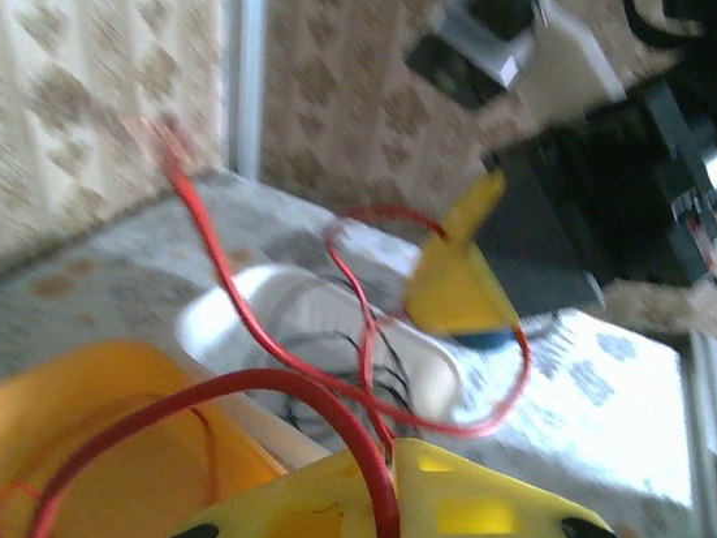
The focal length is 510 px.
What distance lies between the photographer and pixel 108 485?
1.247 feet

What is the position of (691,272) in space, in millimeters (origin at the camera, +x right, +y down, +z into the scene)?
(108, 1, 158)

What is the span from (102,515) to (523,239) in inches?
14.11

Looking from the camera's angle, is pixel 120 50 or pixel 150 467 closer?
pixel 150 467

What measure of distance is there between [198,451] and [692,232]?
0.376 metres

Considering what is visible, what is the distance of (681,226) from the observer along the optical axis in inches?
6.14

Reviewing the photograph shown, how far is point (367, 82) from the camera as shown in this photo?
0.703 m

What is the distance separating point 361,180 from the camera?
0.782 meters

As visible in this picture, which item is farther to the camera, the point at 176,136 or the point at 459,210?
the point at 176,136

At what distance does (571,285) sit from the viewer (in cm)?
17.5

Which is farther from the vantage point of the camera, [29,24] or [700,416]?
[700,416]

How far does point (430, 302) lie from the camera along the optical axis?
18.5 centimetres

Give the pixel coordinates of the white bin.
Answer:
(225,309)

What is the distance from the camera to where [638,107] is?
154 mm

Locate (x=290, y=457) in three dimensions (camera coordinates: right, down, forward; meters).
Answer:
(-0.048, 0.136, 0.363)

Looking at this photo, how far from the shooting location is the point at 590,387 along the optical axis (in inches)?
21.60

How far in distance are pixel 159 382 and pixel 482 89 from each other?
340 millimetres

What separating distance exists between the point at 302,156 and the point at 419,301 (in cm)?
66.1
